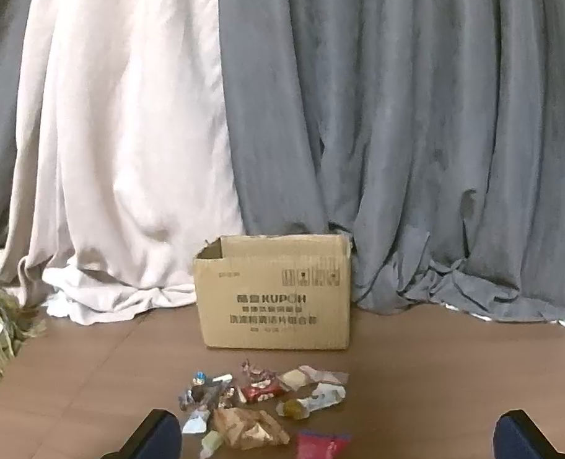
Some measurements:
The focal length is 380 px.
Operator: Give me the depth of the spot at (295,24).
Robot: about 23.3 inches
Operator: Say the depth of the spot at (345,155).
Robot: about 25.1 inches
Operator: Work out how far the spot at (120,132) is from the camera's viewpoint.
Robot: about 26.9 inches
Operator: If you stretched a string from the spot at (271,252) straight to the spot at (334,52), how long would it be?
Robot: about 14.2 inches
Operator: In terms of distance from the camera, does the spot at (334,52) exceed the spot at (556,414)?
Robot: yes
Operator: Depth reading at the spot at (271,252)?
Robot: about 26.7 inches
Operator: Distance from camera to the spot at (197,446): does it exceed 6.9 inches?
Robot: yes
